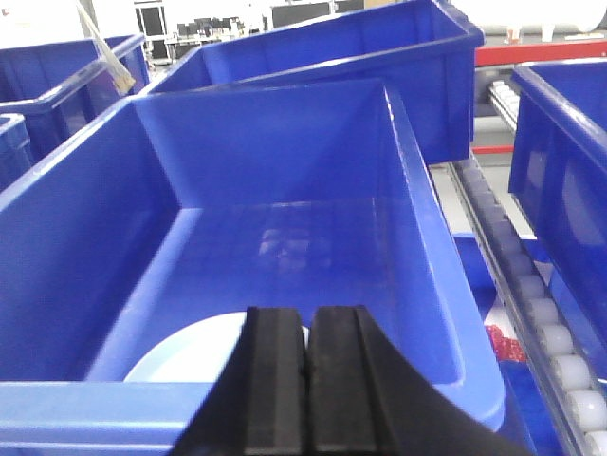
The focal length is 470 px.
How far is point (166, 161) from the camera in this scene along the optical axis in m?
0.666

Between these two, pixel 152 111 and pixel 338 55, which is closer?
pixel 152 111

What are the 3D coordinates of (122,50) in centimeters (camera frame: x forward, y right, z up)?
(93.0, -35.4, 31.8)

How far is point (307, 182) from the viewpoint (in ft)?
2.146

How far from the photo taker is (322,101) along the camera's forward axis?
0.601 m

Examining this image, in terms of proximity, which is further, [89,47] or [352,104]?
[89,47]

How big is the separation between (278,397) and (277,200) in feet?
1.960

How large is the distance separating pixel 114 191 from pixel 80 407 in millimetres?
384

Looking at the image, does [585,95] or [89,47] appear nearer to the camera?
[585,95]

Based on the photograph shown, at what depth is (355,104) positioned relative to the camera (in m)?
0.599

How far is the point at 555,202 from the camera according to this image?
493 millimetres

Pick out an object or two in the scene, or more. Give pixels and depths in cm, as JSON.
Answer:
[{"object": "pale blue-white plate", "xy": [194, 354], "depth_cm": 39.9}, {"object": "blue crate", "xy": [417, 286], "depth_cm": 31.0}]

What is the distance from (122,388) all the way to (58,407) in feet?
0.092

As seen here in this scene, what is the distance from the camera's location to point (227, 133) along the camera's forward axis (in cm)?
63.5

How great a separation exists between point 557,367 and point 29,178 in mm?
498

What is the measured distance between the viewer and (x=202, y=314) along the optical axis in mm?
491

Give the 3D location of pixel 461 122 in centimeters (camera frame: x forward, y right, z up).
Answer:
(64.5, 21.8, 12.4)

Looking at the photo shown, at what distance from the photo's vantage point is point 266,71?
3.022 ft
